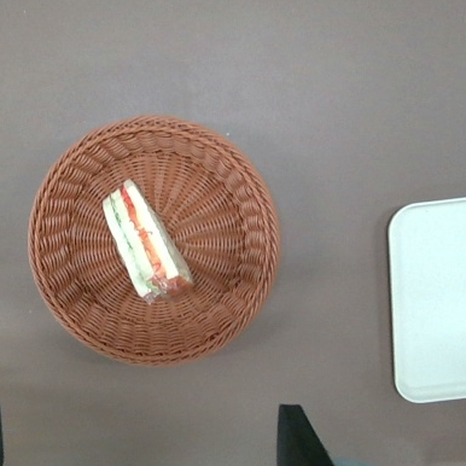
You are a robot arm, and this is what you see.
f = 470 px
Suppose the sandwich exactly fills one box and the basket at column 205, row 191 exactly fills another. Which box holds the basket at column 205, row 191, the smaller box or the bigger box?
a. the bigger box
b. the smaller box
a

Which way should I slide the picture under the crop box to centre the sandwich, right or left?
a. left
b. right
b

